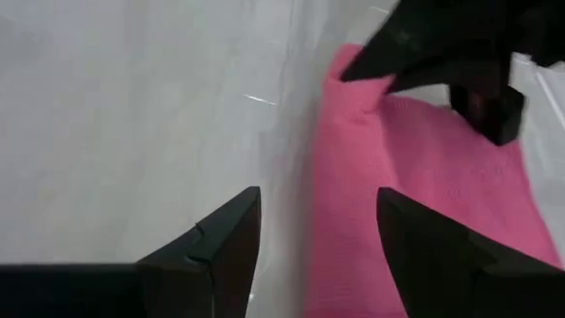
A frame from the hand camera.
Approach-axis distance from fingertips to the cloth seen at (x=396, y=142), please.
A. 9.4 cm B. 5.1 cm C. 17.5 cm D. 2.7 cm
A. 9.4 cm

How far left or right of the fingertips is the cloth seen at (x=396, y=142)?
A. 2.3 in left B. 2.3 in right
B. 2.3 in right

